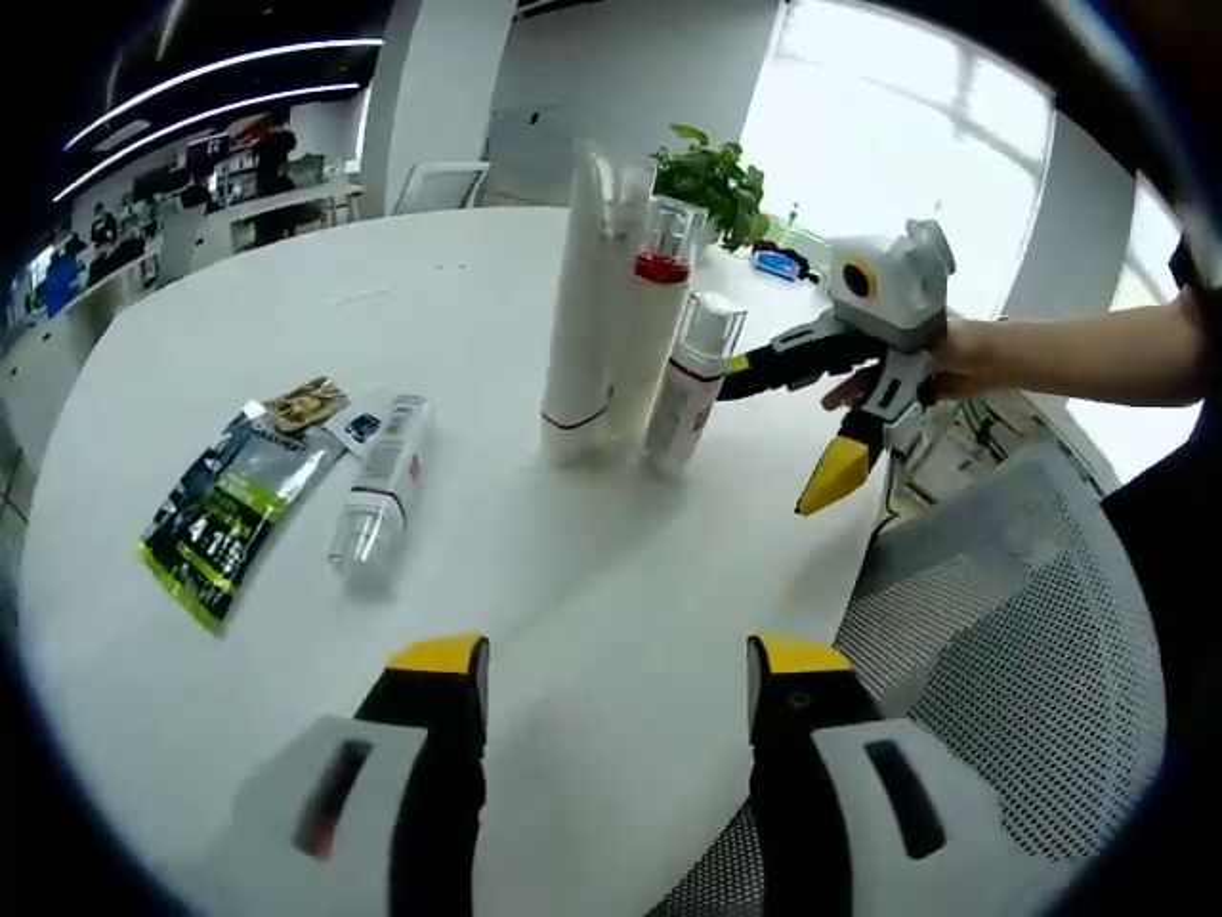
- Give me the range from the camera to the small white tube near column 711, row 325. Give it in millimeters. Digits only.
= 200
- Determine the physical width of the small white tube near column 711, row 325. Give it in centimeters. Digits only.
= 3.1
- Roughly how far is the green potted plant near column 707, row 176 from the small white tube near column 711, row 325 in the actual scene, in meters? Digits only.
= 0.797
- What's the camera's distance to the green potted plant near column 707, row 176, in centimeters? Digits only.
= 74.0
